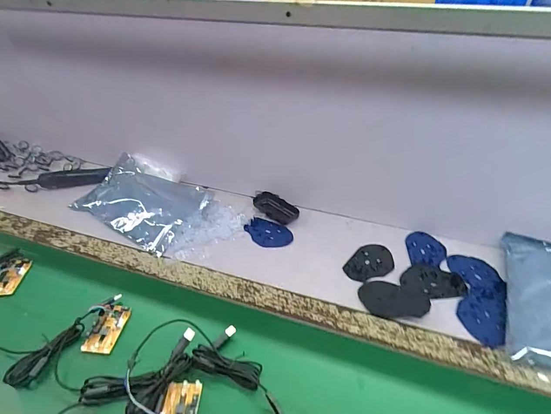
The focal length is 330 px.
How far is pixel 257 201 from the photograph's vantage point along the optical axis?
772 millimetres

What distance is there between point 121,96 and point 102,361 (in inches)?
27.77

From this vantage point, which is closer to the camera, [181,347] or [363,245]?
[181,347]

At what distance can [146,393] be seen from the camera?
43.0 centimetres

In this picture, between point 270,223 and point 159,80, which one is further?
point 159,80

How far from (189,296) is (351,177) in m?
0.473

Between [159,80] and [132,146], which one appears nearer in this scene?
[159,80]

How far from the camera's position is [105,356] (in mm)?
485

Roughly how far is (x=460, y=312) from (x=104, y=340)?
0.565m

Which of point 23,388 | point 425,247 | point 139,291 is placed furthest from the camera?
point 425,247

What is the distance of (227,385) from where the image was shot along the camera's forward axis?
44.5cm

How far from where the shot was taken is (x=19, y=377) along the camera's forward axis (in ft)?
1.483

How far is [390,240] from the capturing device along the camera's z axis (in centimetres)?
72.1

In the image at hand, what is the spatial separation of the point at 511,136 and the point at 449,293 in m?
0.304

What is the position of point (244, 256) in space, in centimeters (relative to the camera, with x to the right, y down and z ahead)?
(-6.1, 9.6, 64.4)

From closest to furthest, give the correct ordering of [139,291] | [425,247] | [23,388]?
[23,388] < [139,291] < [425,247]

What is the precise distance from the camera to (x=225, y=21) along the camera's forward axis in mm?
637

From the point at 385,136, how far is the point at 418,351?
42.1cm

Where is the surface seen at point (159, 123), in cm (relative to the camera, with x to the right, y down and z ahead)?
(-33.5, -24.0, 94.9)

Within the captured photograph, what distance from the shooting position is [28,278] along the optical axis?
611 mm

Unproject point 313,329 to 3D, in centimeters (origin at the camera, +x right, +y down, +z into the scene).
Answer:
(5.9, 19.0, 51.4)

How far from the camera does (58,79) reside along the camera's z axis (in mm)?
949

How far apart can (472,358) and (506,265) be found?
23.4 centimetres
